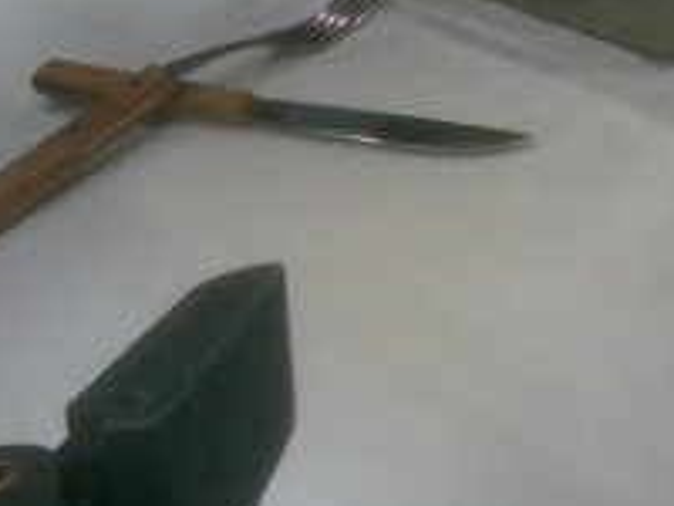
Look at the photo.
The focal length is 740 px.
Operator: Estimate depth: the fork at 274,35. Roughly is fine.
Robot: 12 in
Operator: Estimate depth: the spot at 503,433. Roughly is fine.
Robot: 7 in
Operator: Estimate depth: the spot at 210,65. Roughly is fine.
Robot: 12 in
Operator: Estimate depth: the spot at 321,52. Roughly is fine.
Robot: 12 in
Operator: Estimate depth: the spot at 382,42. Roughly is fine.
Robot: 12 in
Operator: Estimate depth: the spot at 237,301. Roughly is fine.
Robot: 4 in
